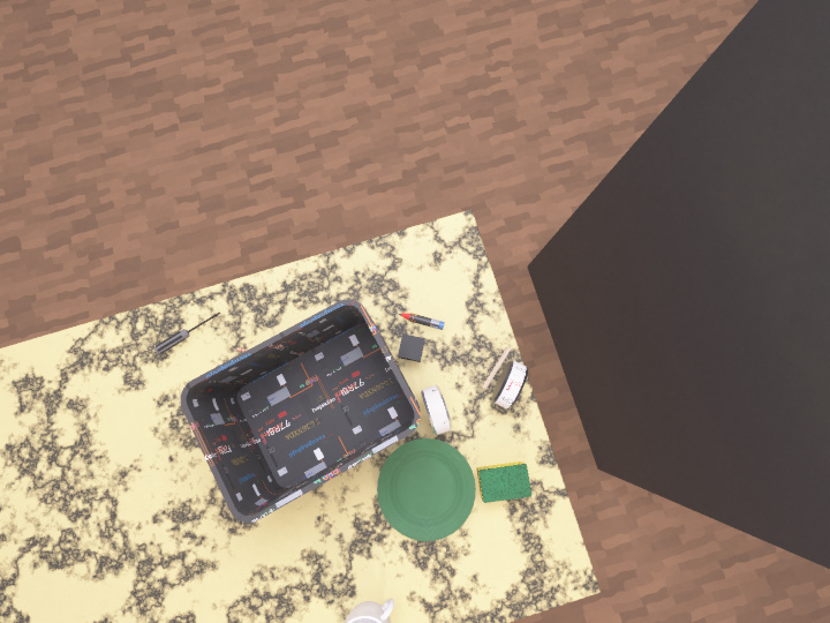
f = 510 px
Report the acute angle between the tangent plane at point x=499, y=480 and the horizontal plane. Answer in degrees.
Around 0 degrees.
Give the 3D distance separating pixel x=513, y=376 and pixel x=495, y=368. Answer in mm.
Around 79 millimeters.
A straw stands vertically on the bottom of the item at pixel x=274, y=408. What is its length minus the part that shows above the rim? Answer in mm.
Around 213 millimeters.
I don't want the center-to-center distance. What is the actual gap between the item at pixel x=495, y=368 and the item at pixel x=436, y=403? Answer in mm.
Around 79 millimeters.
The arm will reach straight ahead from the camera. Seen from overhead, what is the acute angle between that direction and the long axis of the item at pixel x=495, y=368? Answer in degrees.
Around 35 degrees.
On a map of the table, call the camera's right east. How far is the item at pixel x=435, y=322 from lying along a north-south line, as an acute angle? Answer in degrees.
Around 73 degrees.
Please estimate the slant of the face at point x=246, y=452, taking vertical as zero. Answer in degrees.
Around 0 degrees.
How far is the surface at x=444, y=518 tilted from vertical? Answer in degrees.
Around 66 degrees.
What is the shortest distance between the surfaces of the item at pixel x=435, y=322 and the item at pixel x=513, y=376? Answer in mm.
Around 137 millimeters.
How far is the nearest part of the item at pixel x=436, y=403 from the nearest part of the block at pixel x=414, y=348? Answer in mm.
Around 50 millimeters.
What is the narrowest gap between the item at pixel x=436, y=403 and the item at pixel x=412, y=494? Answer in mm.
Around 14 millimeters.
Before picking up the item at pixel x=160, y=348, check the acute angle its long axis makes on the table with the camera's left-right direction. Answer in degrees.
Around 32 degrees.
